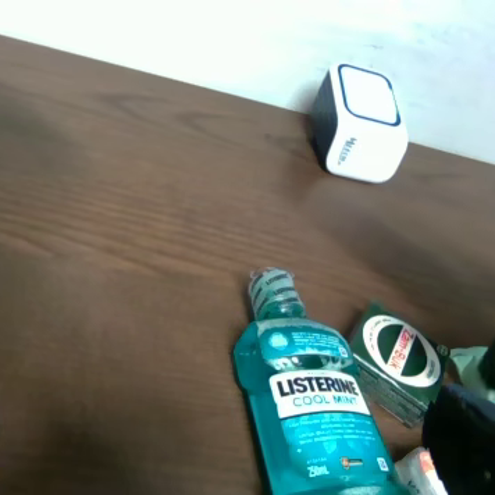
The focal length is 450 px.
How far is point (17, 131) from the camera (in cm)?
39.8
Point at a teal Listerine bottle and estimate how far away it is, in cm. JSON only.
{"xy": [324, 453], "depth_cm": 21.8}
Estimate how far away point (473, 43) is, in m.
0.561
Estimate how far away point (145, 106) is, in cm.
49.9
